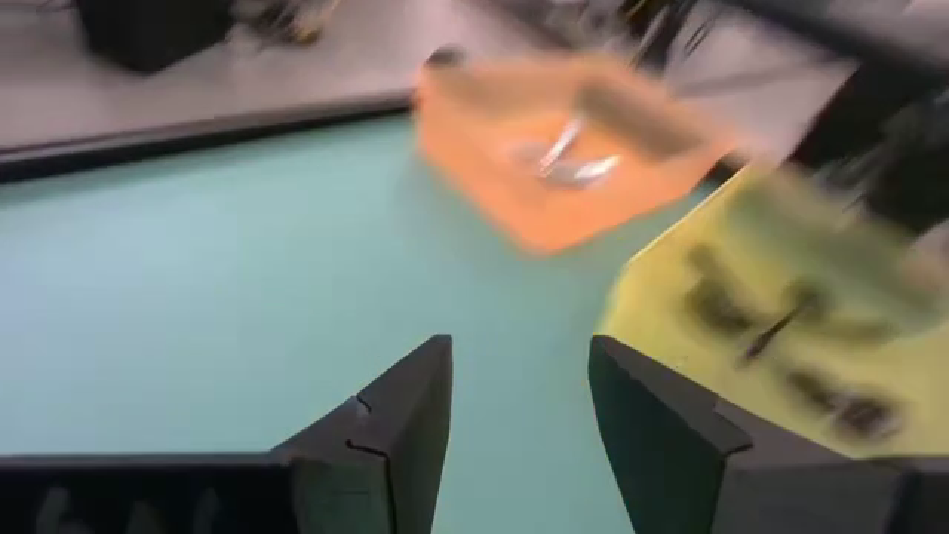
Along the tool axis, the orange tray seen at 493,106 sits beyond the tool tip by 0.402 m.
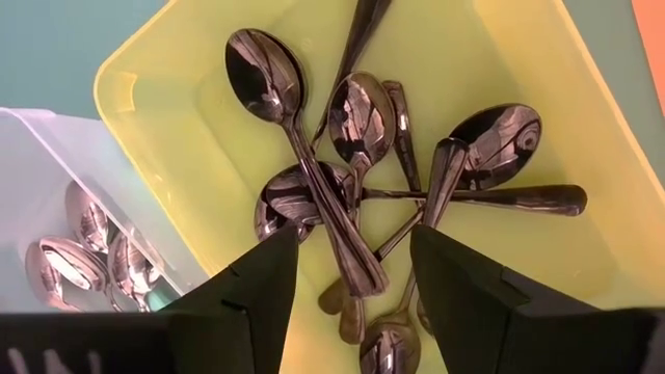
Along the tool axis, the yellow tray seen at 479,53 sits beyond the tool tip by 0.092 m.
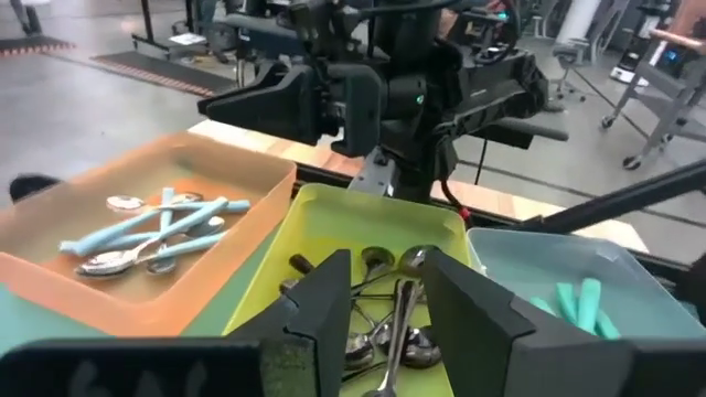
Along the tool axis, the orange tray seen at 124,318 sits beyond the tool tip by 0.121 m.
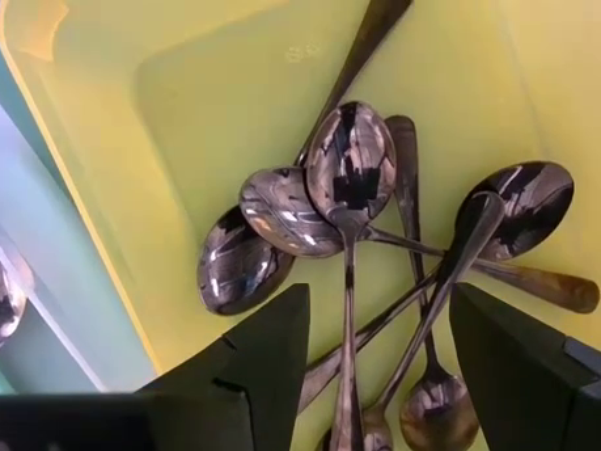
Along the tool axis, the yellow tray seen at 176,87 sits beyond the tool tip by 0.100 m.
